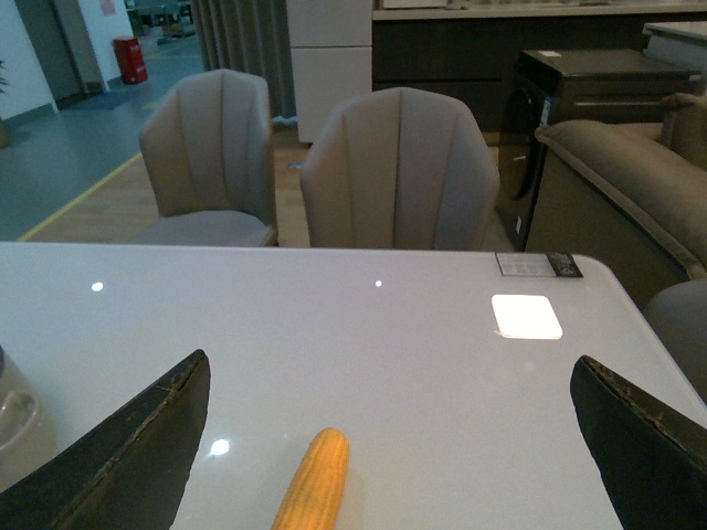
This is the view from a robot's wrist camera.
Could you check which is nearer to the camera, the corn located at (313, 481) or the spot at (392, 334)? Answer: the corn located at (313, 481)
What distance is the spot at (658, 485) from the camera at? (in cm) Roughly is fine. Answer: 7 cm
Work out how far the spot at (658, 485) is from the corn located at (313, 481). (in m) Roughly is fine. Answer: 0.34 m
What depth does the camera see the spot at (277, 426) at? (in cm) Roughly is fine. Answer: 49 cm
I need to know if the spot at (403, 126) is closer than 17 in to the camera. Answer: no
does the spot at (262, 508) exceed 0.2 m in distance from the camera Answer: yes
